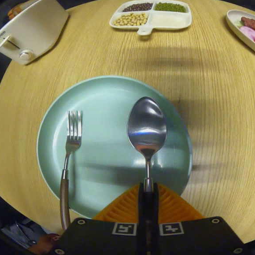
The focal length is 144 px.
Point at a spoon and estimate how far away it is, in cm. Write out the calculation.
Location: (147, 127)
Endpoints: (131, 144), (163, 144)
Apparent size = 163 − 131 = 32 px
True size ≈ 3.2 cm
Distance = focal length × true size ÷ apparent size = 144 × 3.2 ÷ 32 = 14.4 cm
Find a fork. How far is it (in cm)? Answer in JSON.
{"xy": [74, 140], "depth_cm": 18.8}
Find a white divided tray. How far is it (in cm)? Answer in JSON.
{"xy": [145, 30], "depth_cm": 19.5}
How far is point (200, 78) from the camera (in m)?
0.196
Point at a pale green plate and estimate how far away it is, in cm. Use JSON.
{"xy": [103, 94], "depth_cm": 18.9}
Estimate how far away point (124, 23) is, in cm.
21.8
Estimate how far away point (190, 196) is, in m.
0.173
